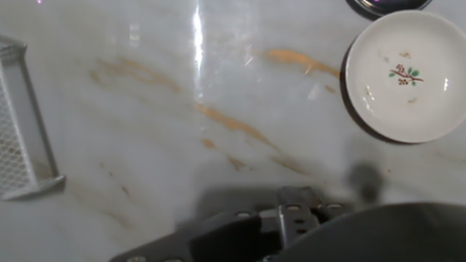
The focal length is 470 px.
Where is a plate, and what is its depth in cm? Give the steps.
Pixel: (412, 64)
Endpoints: (412, 11), (412, 142)
Size in pixels = 142 − 11 = 131 px
Actual size ≈ 10.2 cm
Distance from the camera = focal length × actual size ÷ size in pixels = 470 × 10.2 ÷ 131 = 36.6 cm
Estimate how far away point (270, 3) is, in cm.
38.9
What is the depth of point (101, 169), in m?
0.383
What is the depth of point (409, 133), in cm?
37.3
